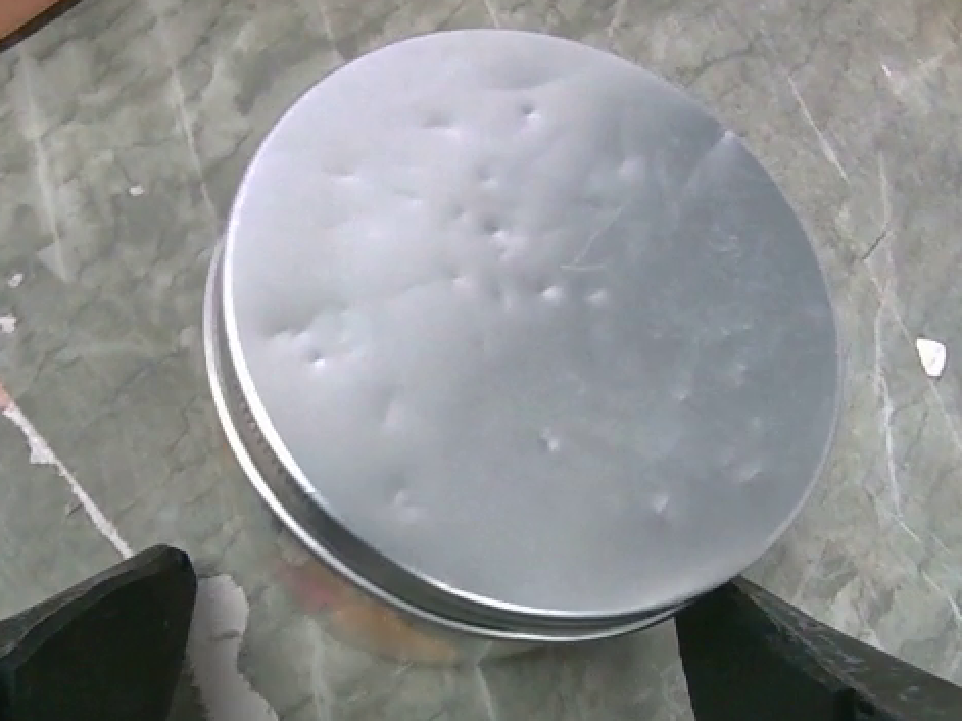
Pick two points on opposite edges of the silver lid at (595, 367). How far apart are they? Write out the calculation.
Physical size ≈ 7.8 cm
Opposite edges: (232, 216), (822, 462)
Size in pixels = √((822 − 232)² + (462 − 216)²) = 639 px
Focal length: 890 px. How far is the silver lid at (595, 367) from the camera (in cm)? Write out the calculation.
Distance from the camera = focal length × physical size ÷ size in pixels = 890 × 7.8 ÷ 639 = 10.9 cm
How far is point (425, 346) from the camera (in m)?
0.103
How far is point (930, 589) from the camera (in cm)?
19.3
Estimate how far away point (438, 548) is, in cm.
9.6
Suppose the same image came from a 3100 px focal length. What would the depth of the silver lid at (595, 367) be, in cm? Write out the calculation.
Distance from the camera = focal length × physical size ÷ size in pixels = 3100 × 7.8 ÷ 639 = 37.8 cm
